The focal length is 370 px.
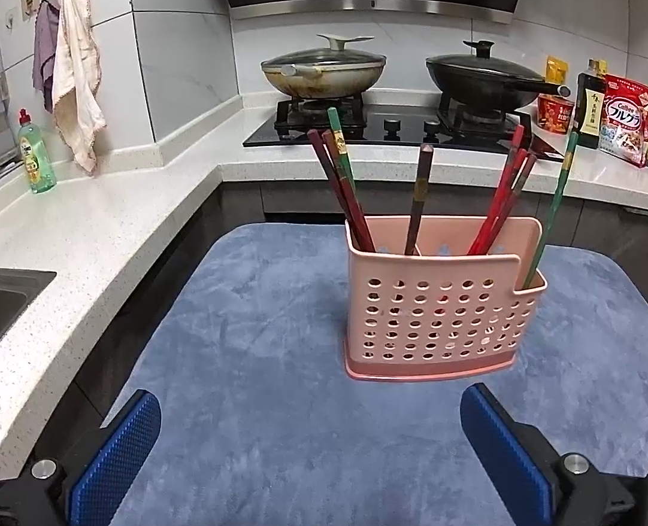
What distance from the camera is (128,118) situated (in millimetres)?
666

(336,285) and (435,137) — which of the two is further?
(435,137)

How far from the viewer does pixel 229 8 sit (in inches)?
38.45

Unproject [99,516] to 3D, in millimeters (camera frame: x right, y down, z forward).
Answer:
(-52, 58, 58)

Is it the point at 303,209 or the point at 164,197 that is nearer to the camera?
the point at 164,197

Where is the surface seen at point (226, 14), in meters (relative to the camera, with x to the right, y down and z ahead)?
(-0.306, -0.818, 0.972)

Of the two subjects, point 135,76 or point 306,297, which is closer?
point 306,297

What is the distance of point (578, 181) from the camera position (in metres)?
0.63

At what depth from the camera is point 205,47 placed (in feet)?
2.87

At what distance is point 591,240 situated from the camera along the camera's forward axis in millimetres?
708

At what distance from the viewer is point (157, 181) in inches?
25.96

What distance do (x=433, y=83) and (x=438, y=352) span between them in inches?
41.49

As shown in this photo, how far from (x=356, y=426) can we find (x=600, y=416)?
0.862ft

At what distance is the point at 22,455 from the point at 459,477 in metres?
0.40

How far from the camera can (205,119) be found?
0.90 m

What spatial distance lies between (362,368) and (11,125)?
1031 millimetres

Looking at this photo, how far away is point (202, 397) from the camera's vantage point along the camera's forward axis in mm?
328
